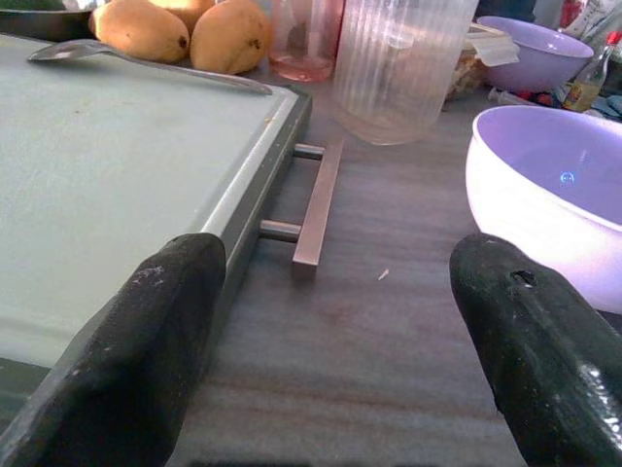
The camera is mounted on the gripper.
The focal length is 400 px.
**Question:** Determine whether the spot at pixel <315, 275> is positioned at a distance of less than 0.3 m from the camera. True or false?
**Answer:** True

**Question:** Which one is more distant from the lens: the spot at pixel <308, 166> or the spot at pixel <337, 247>? Tell me briefly.
**Answer:** The more distant is the spot at pixel <308, 166>.

**Question:** Taking depth into account, what's the distance between the spot at pixel <585, 244> and the spot at pixel <337, 247>? A rough figure will do. Tell me briefly.
**Answer:** About 0.10 m apart.

**Question:** How much distance separates the camera from the spot at pixel <110, 95>? A rough figure will do. Tell me briefly.
**Answer:** 0.26 m or so.

**Question:** Report the depth value at the spot at pixel <585, 244>. A rough figure will do. Tell me briefly.
**Answer:** Approximately 0.14 m.

**Question:** Seen from the camera, which is farther off, the spot at pixel <124, 147> or the spot at pixel <524, 404>? Tell me briefly.
**Answer:** the spot at pixel <124, 147>

